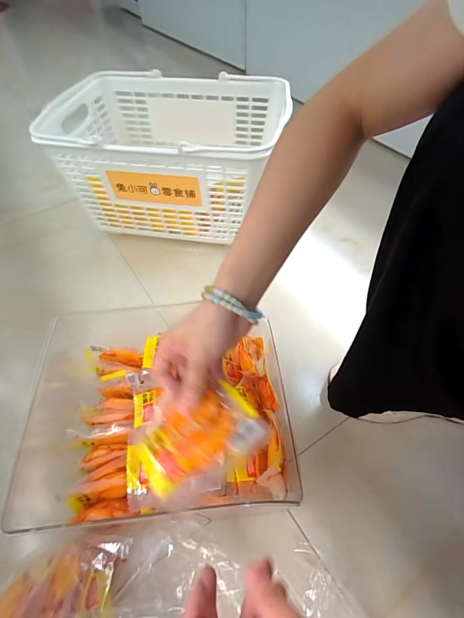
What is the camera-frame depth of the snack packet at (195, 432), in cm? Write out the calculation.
Edges: (144, 476), (255, 410)
True size parallel to the image plane ≈ 11.4 cm
Size in the image = √((255 − 144)² + (476 − 410)²) = 129 px
Focal length ≈ 330 px
Distance from the camera = focal length × true size ÷ size in the image = 330 × 11.4 ÷ 129 = 29.2 cm
